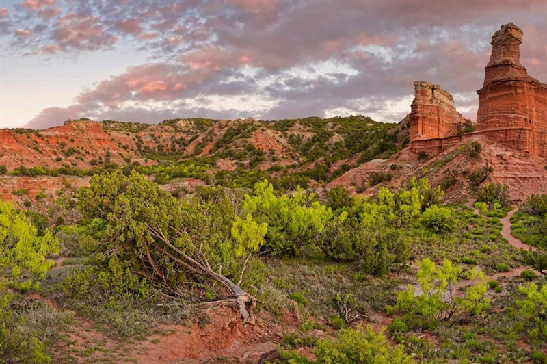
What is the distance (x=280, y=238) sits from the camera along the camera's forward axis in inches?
778

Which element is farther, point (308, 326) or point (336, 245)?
point (336, 245)

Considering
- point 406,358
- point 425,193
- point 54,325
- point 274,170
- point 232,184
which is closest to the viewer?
point 406,358

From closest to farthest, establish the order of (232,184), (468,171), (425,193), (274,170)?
(425,193) < (468,171) < (232,184) < (274,170)

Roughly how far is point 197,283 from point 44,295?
16.0 feet

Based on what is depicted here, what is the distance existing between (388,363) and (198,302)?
6.28m

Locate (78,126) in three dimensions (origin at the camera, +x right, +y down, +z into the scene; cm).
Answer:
(-3471, -994, 6931)

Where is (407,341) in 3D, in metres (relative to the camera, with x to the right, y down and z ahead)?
(4.14, 4.92, 12.03)

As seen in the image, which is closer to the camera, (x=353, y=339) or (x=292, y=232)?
(x=353, y=339)

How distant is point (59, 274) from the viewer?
15188 mm

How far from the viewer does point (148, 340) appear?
32.4 ft

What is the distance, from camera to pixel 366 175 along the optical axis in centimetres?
4900

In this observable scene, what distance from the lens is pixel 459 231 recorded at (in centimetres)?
2742

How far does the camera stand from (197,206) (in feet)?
48.0

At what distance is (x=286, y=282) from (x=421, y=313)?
529 cm

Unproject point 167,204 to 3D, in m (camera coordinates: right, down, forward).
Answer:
(-3.66, 0.77, 13.48)

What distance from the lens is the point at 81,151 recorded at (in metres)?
63.3

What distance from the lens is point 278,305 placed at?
1293 centimetres

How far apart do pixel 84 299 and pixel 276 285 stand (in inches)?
275

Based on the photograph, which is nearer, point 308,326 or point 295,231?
point 308,326

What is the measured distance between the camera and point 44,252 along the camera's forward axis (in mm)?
13148

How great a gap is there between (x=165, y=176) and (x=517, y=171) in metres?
40.1

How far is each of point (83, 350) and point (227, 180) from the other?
41.2 meters
